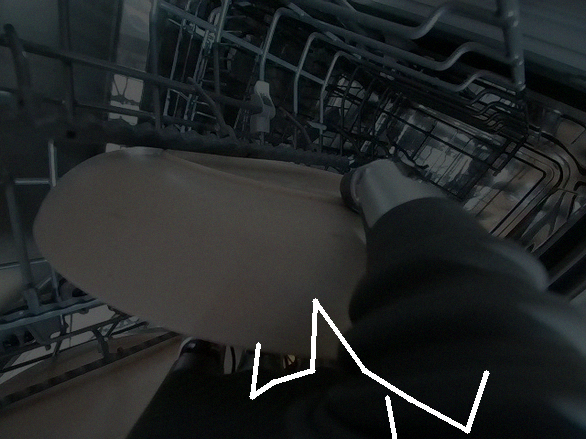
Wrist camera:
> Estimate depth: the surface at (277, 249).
In this image, the depth of the surface at (277, 249) is roughly 8.8 centimeters.
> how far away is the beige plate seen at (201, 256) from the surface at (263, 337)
In the real scene, the surface at (263, 337) and the beige plate seen at (201, 256) are separated by 3.1 centimeters, point to point.
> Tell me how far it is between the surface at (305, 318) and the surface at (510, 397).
The surface at (305, 318) and the surface at (510, 397) are 5.2 centimeters apart.
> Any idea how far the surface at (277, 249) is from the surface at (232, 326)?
Measured in 3D, the distance from the surface at (277, 249) to the surface at (232, 326) is 2.6 centimeters.
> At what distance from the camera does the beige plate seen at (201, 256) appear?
The beige plate seen at (201, 256) lies at roughly 8.6 centimeters from the camera.
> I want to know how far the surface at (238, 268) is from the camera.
The depth of the surface at (238, 268) is 8.6 centimeters.
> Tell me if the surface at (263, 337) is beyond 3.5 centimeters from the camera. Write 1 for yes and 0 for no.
1
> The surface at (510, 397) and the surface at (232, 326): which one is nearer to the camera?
Between the surface at (510, 397) and the surface at (232, 326), the one that comes first in depth is the surface at (510, 397).
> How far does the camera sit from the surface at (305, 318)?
The distance between the lens and the surface at (305, 318) is 8.4 centimeters.
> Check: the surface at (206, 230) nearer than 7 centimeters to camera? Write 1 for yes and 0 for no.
0
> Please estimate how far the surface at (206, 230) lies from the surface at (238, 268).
Going straight from the surface at (206, 230) to the surface at (238, 268) covers 1.6 centimeters.
